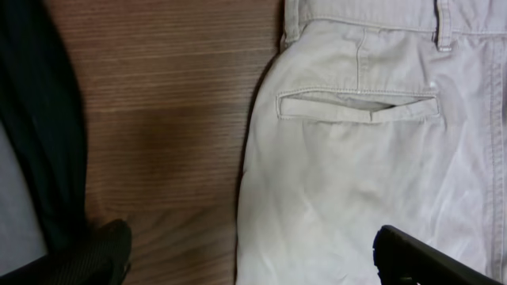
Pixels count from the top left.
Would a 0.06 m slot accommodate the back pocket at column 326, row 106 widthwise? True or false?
True.
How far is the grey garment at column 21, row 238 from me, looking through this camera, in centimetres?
18.4 cm, roughly.
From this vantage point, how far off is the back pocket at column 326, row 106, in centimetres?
Somewhere near 23.0 cm.
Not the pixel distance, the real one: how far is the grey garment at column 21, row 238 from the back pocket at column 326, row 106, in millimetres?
Roughly 258 mm in a straight line.
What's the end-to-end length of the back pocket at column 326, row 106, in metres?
0.155 m end to end.
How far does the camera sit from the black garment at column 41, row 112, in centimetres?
It's roughly 18.7 cm from the lens.
